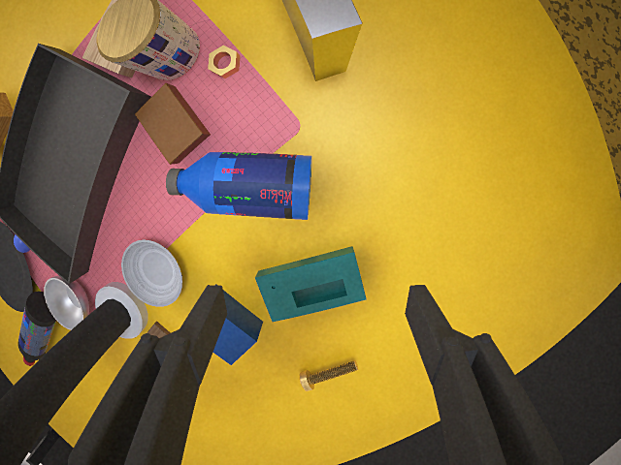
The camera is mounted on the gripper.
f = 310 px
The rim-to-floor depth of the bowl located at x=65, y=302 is 3.7 cm.
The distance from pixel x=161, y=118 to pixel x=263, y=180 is 14.9 cm.
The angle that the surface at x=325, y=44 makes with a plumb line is 0 deg.
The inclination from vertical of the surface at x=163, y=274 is 90 deg.
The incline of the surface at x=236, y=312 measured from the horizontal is 90 deg.
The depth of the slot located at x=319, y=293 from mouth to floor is 1.4 cm.
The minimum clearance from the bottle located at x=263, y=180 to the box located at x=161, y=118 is 0.8 cm.
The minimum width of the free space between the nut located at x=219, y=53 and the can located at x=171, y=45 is 1.9 cm.
